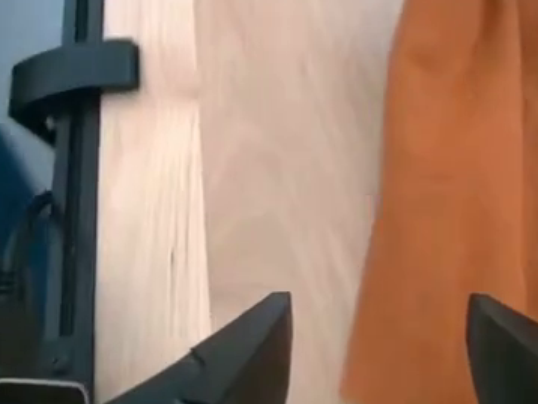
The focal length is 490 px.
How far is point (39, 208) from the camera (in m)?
0.196
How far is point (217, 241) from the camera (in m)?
0.190
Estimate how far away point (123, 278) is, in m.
0.188
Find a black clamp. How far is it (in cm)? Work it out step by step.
Location: (80, 69)
Opposite edges: (13, 118), (130, 40)
Size in pixels = √((130 − 13)² + (118 − 40)²) = 141 px
True size ≈ 6.1 cm
Depth = focal length × true size ÷ size in pixels = 490 × 6.1 ÷ 141 = 21.2 cm
